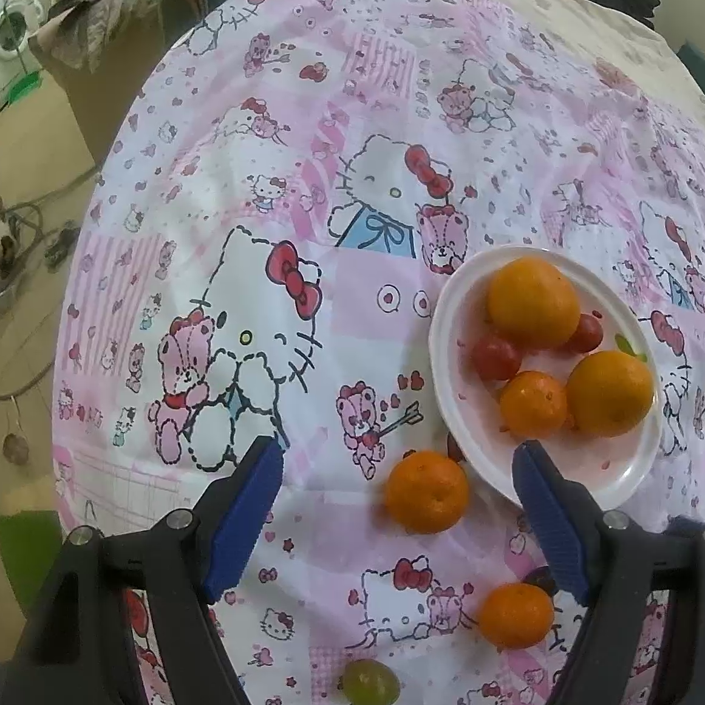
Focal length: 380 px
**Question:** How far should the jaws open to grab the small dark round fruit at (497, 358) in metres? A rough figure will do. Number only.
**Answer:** 0.03

